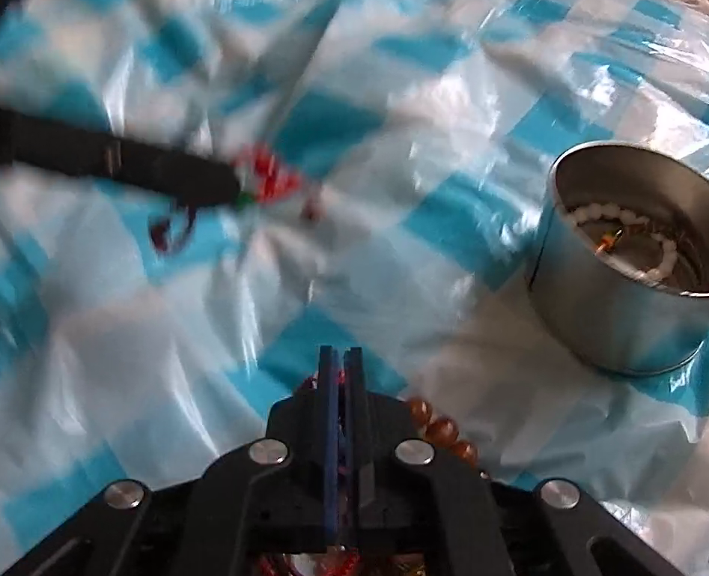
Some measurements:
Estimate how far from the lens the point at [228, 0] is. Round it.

15 inches

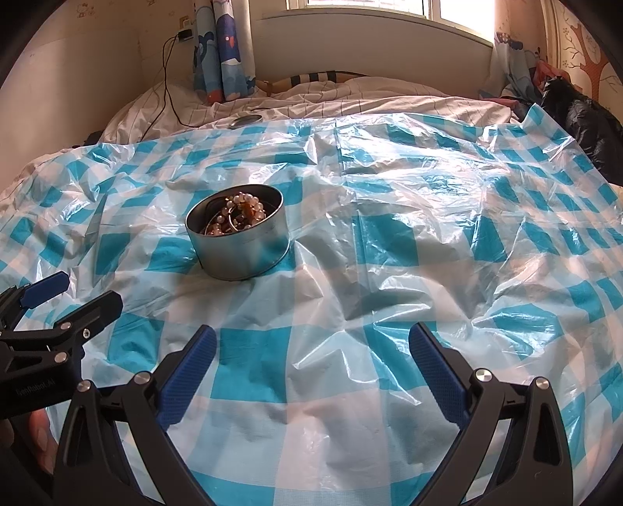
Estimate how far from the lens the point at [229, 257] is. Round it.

8 inches

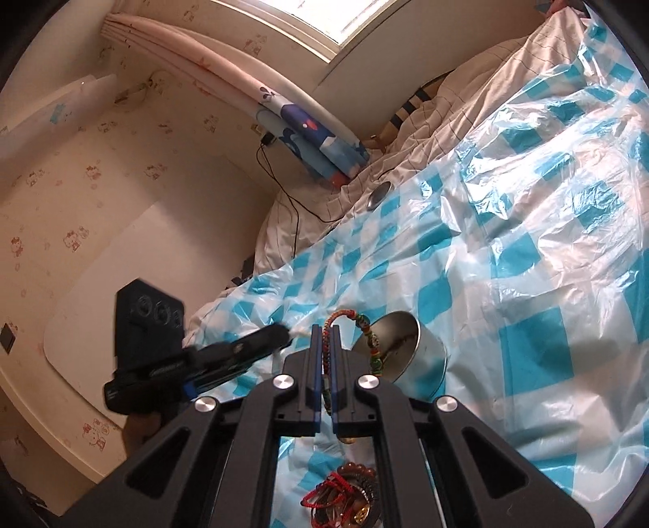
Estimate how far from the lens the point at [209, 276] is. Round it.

38 inches

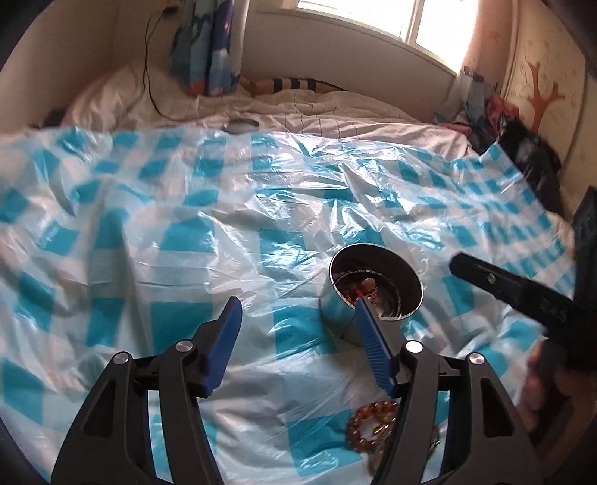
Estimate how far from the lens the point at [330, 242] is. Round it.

12 inches

